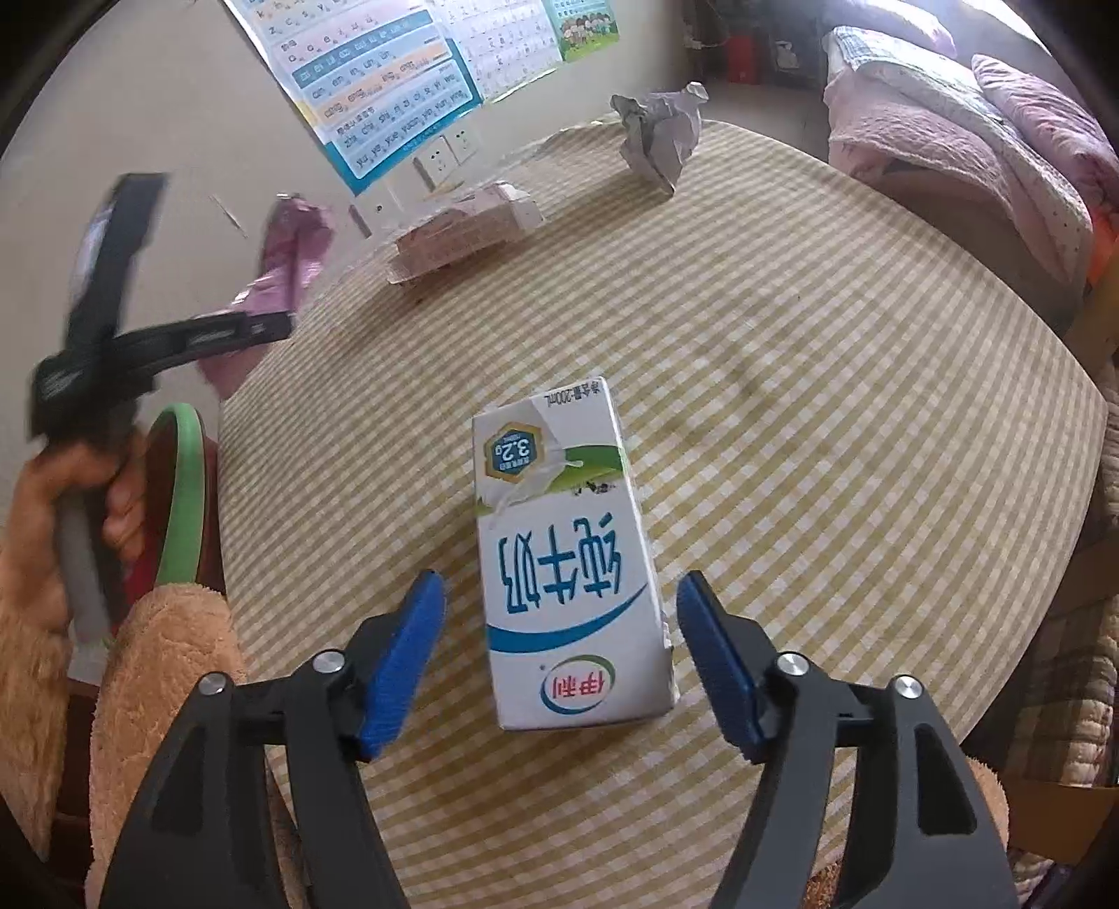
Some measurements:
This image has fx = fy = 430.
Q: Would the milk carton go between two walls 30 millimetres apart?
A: No
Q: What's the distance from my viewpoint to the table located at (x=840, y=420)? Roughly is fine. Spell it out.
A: One hundred fifty-five millimetres
